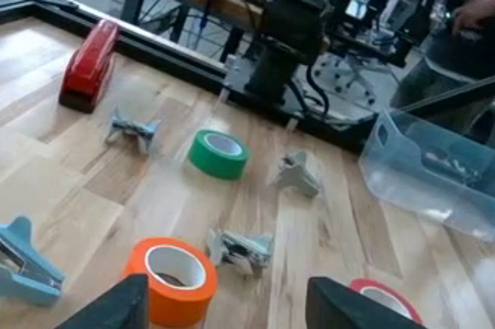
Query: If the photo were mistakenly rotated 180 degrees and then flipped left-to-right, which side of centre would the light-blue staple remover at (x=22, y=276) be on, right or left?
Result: left
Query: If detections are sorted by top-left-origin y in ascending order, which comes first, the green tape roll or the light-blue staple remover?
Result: the green tape roll
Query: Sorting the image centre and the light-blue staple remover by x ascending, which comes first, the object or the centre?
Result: the object
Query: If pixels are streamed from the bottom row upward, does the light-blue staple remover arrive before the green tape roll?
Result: yes
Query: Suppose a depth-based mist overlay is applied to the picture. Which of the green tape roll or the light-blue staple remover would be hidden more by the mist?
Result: the green tape roll
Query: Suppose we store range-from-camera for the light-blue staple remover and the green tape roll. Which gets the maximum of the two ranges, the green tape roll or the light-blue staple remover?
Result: the green tape roll
